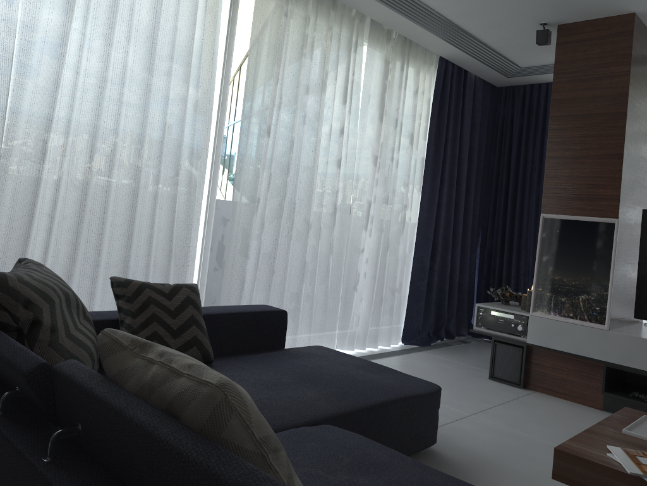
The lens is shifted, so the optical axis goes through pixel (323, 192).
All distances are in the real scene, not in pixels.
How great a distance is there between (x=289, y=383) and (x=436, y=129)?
10.9ft

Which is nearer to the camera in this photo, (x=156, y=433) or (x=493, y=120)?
(x=156, y=433)

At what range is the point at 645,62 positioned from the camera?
384 cm

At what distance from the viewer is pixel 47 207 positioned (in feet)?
8.86

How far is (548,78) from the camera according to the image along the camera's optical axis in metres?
5.25

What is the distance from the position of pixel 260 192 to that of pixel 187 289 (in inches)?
44.8

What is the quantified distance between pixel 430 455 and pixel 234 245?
65.5 inches

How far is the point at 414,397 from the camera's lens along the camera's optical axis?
238 cm

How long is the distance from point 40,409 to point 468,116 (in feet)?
15.4

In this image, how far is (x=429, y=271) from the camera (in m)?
5.10

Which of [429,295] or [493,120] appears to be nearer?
[429,295]

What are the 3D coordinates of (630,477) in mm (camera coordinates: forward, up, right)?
(1660, -844, 912)

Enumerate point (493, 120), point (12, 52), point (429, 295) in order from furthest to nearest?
1. point (493, 120)
2. point (429, 295)
3. point (12, 52)

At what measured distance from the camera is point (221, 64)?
3502mm

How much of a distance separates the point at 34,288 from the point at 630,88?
358 centimetres

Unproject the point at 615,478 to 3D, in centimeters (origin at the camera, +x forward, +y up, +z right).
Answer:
(169, -86, 88)

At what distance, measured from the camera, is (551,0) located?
3.59 meters

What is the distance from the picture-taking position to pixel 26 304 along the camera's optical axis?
5.34 ft

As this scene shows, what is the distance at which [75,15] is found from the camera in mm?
2784

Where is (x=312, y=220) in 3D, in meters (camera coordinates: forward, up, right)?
(3.99, -0.20, -0.08)

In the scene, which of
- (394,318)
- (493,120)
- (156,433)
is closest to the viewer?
(156,433)

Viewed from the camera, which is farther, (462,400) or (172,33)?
(462,400)

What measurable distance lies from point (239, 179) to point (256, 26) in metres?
0.97
